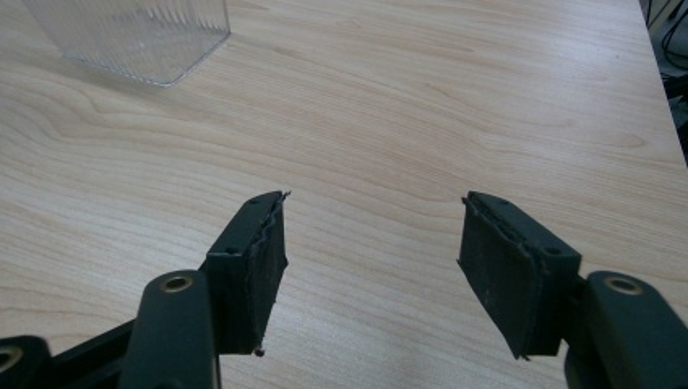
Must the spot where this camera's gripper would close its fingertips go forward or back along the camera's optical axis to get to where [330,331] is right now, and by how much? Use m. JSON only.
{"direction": "forward", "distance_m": 0.030}

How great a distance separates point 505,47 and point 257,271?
0.278 m

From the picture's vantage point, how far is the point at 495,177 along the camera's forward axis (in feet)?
0.636

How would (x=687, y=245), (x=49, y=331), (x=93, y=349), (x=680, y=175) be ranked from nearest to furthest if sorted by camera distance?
1. (x=93, y=349)
2. (x=49, y=331)
3. (x=687, y=245)
4. (x=680, y=175)

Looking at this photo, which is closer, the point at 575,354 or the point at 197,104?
the point at 575,354

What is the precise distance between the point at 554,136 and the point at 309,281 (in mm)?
172

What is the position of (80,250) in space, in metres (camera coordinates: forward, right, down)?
(0.161, -0.121, 0.025)

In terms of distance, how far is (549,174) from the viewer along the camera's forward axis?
0.196 metres

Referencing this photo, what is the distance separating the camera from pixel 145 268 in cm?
15.7

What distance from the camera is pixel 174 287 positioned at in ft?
0.225

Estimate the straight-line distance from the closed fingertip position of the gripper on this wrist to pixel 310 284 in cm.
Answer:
5.7

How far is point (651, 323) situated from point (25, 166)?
26.2 cm

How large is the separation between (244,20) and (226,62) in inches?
2.36

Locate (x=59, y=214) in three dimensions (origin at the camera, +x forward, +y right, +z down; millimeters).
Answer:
(172, -140, 10)

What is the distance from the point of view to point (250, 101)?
0.227m

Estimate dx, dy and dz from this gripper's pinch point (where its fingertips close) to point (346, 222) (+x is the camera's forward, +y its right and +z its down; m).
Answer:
(0.061, -0.007, 0.005)

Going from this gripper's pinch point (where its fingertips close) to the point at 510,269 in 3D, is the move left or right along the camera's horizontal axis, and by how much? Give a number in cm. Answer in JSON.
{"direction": "right", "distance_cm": 2.9}

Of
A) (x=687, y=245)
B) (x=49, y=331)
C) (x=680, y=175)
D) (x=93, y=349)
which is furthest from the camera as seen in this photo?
(x=680, y=175)

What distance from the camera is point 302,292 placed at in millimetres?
152

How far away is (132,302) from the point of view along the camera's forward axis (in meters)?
0.147

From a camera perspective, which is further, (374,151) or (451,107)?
(451,107)

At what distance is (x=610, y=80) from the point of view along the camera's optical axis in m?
0.252

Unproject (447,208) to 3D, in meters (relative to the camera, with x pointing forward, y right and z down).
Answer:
(0.180, 0.054, 0.007)

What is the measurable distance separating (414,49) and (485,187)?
0.135m

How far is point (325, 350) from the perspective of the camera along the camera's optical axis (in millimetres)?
138

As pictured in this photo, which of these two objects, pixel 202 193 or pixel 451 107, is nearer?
pixel 202 193

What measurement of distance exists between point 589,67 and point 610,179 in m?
0.114
